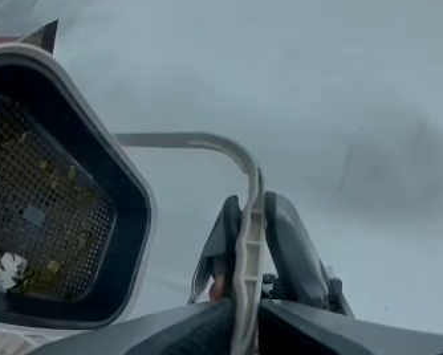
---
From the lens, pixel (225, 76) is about 14.4 inches away.
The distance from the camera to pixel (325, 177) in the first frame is 13.7 inches.
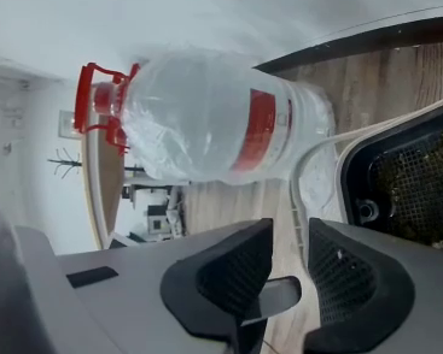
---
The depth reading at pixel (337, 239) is 3.0 inches.
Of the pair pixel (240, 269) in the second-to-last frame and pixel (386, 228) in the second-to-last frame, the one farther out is pixel (386, 228) in the second-to-last frame.
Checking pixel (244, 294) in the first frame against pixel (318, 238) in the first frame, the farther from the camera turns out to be pixel (318, 238) in the first frame.
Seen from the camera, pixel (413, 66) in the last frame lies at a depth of 6.6 inches.
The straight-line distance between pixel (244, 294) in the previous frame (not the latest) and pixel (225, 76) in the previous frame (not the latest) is 14.6 inches.
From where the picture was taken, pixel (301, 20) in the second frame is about 9.7 inches away.
